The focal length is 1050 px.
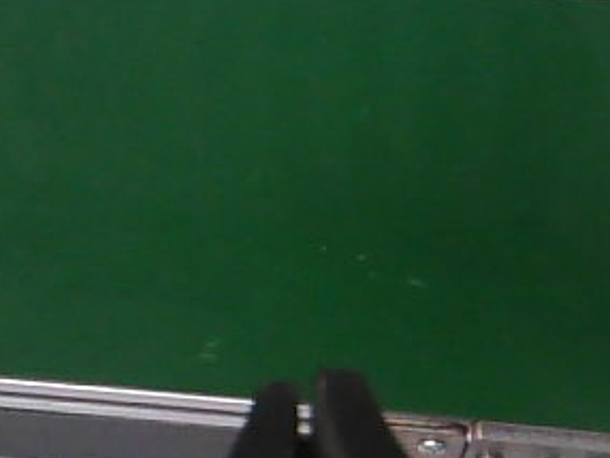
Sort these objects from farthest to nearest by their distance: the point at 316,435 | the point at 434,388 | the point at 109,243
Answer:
the point at 109,243 → the point at 434,388 → the point at 316,435

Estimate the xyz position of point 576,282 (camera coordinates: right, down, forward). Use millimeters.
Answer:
(75, 15, 293)

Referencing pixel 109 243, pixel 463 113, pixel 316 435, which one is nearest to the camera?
pixel 316 435

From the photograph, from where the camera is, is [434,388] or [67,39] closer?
[434,388]

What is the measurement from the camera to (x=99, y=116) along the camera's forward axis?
321 mm

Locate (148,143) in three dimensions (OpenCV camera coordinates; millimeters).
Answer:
(-47, -26, 316)

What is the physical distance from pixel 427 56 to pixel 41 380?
153 millimetres

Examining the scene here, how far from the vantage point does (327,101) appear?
0.32 meters

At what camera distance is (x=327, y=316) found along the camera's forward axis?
28.9 cm

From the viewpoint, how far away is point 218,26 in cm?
33.8

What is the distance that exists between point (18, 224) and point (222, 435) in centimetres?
8.4

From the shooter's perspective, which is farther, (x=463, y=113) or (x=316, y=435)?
(x=463, y=113)

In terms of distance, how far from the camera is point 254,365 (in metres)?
0.28

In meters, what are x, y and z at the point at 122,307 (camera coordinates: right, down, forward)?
(-0.050, 0.022, 0.290)

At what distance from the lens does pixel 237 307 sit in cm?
29.0

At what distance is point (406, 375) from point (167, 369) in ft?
0.21

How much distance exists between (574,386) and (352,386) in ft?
0.59

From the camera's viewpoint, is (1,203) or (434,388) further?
(1,203)

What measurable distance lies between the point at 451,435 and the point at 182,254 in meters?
0.09

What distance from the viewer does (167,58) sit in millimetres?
332

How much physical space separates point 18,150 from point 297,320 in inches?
3.97

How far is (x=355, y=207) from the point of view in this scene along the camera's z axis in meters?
0.30

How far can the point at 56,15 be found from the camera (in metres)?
0.34
